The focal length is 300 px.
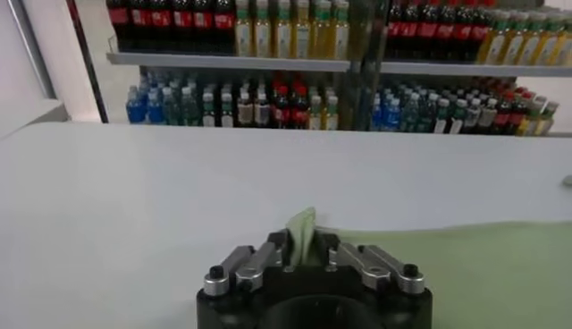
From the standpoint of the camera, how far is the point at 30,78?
1732 millimetres

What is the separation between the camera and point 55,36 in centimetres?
171.7

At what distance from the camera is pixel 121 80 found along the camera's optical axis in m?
1.175

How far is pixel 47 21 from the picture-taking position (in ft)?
5.489

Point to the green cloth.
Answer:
(304, 234)

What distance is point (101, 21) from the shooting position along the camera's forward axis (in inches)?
41.30

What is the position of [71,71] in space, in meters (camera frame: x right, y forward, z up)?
(-1.347, 1.834, 0.611)

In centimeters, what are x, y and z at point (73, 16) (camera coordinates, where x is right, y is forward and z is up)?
(-67.8, 93.2, 48.7)

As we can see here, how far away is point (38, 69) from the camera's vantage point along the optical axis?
5.640 ft

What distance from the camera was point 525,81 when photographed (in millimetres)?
1245

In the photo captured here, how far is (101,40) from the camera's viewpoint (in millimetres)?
1065
